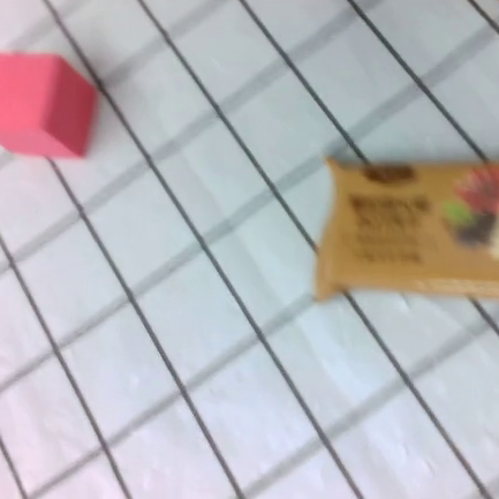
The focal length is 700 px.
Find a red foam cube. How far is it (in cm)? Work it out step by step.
Location: (36, 106)
Edges: (24, 153), (48, 54)
Size in the image = √((48 − 24)² + (153 − 54)²) = 102 px
Actual size ≈ 4.7 cm
Distance from the camera = focal length × actual size / size in the image = 700 × 4.7 / 102 = 32.3 cm
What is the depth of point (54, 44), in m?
0.35
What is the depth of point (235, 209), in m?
0.31
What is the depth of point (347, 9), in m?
0.33
